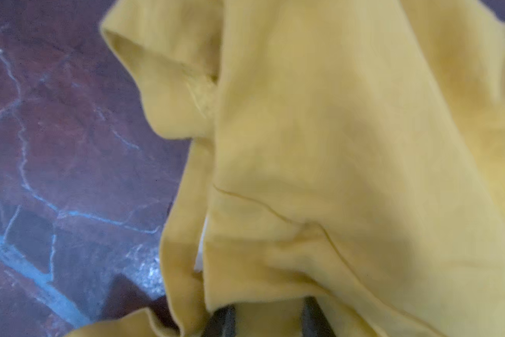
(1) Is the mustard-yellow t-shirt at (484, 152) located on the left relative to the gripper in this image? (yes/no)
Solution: no
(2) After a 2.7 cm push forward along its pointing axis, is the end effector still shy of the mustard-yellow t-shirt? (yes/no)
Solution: no
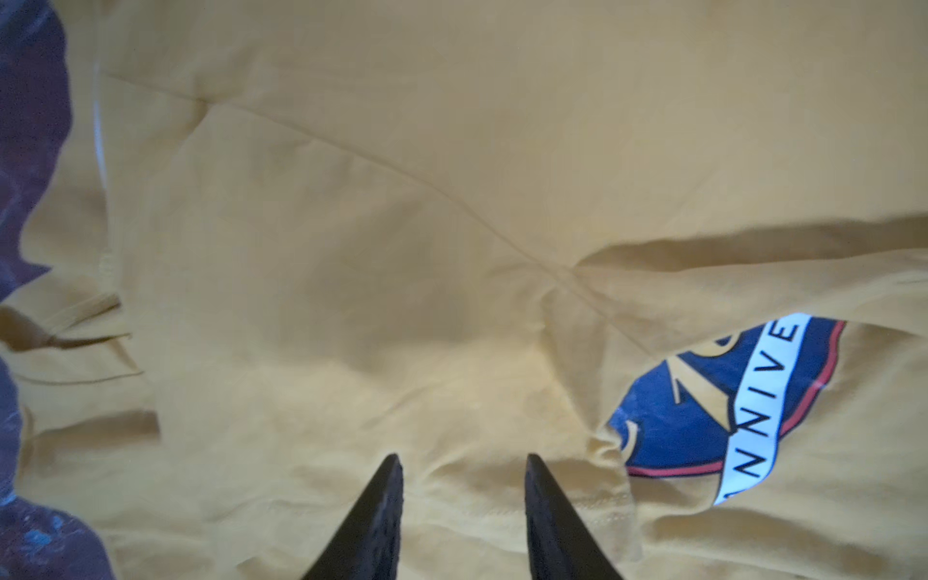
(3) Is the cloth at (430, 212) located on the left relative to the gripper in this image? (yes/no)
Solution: yes
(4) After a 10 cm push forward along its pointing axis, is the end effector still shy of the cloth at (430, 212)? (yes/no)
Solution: no
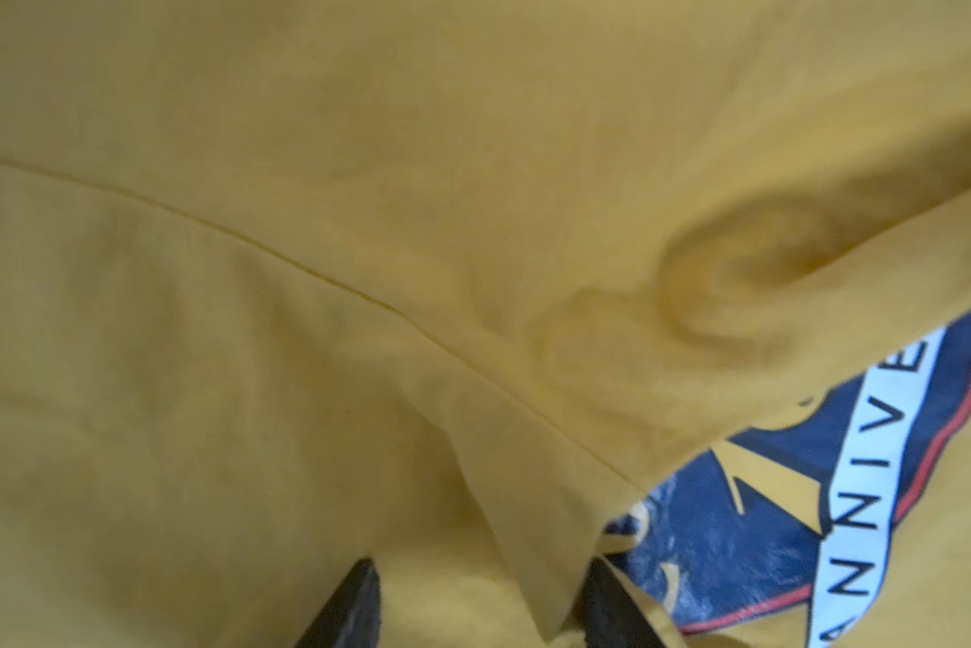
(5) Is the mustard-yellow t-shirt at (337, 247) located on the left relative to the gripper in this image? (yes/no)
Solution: yes
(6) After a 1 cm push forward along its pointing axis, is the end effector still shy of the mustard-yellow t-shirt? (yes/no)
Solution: yes
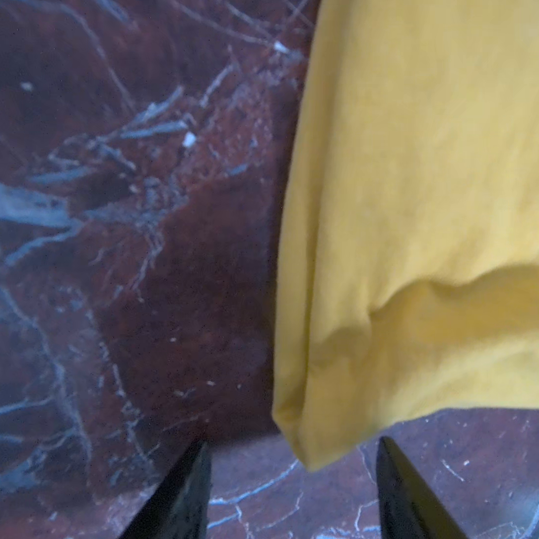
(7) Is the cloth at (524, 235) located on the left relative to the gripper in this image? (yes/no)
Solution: no
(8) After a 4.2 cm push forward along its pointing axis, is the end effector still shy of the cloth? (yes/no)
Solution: no
